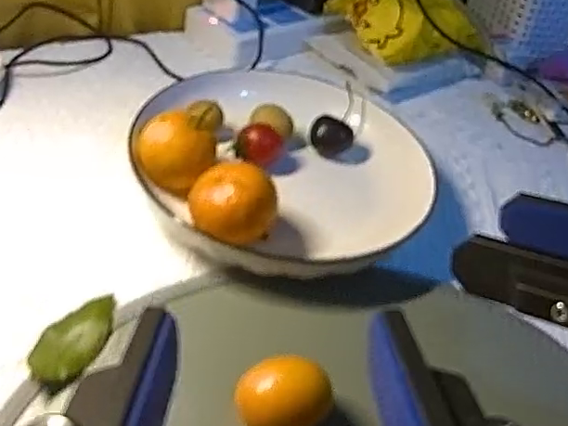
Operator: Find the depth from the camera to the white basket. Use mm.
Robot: 488
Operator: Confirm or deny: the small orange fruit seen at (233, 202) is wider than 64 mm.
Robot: No.
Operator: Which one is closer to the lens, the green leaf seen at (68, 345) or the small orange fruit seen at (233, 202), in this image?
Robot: green leaf
